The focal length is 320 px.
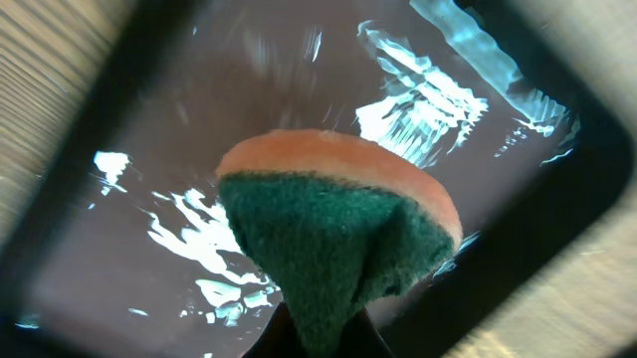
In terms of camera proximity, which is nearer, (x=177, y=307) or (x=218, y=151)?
(x=218, y=151)

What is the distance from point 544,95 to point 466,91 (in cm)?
3.8

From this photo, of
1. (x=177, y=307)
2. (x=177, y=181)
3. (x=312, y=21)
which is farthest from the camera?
(x=177, y=307)

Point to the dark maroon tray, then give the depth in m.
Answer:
(150, 249), 0.168 m

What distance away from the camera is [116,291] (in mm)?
175

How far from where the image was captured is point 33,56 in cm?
13.5

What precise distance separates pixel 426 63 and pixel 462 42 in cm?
1.7

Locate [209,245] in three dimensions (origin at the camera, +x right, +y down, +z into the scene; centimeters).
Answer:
(-5.8, 3.4, 16.9)

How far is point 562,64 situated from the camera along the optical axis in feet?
0.477

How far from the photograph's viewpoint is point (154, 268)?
172 mm

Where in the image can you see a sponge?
(338, 225)

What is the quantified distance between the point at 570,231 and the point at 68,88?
226 millimetres

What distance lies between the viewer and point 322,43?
13.6cm

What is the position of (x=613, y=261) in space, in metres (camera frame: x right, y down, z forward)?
(0.175, 0.048, 0.191)

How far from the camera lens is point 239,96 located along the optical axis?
0.469 ft

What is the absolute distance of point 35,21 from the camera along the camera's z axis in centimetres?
13.0

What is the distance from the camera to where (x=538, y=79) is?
146mm

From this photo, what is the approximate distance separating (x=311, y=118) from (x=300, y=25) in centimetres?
3.9
